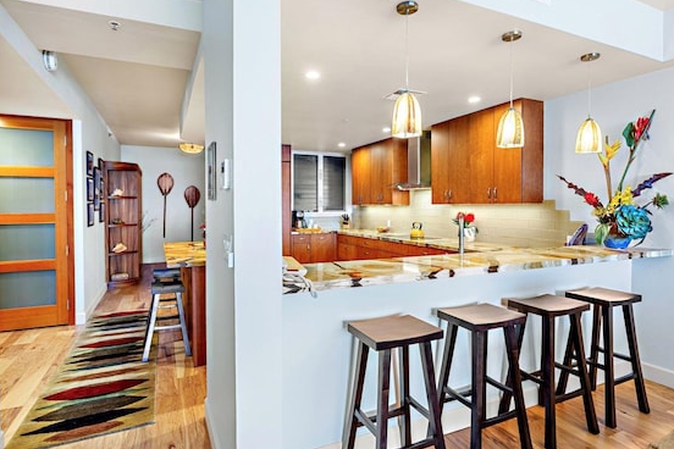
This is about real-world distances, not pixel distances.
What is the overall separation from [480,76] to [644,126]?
4.05 feet

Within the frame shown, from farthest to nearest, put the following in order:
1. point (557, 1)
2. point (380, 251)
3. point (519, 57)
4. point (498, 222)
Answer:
point (380, 251), point (498, 222), point (519, 57), point (557, 1)

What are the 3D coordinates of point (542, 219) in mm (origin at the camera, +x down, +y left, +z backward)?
(-55, -1980, -3521)

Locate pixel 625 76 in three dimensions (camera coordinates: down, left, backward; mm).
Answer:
(-1131, -2199, -2752)

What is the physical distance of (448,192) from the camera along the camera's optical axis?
4.17 m

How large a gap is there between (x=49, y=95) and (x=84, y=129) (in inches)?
42.7

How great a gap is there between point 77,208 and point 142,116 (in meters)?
1.61

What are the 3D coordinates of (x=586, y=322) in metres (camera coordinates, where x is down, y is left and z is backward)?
(0.73, -1.85, -2.73)

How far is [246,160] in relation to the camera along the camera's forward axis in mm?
1324

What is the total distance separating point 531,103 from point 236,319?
3313 mm

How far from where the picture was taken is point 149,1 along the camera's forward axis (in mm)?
2120

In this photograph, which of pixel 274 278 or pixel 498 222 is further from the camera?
pixel 498 222

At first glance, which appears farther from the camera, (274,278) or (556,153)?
(556,153)

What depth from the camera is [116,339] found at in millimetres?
3586

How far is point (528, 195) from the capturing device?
133 inches

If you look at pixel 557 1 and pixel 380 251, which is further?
pixel 380 251

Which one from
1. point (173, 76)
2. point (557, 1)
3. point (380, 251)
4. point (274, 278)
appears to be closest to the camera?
point (274, 278)

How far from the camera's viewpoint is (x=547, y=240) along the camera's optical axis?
3485 mm

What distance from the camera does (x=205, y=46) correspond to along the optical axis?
2065 millimetres

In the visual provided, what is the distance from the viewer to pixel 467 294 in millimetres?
2211

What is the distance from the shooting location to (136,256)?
631 centimetres

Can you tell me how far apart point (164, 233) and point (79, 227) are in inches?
139

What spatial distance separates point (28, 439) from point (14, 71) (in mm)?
2297
